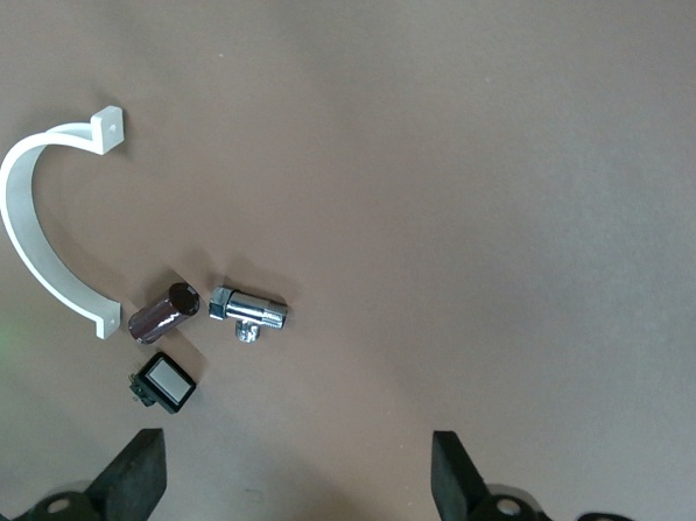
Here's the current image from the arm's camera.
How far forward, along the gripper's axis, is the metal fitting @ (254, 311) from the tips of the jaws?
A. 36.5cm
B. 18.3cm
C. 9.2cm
B. 18.3cm
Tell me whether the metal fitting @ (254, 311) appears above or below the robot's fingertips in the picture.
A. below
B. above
B. above
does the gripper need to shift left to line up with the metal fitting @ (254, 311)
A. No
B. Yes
B. Yes
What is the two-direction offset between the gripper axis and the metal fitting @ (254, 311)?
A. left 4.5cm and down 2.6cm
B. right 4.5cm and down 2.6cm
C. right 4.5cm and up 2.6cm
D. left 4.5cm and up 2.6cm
D. left 4.5cm and up 2.6cm
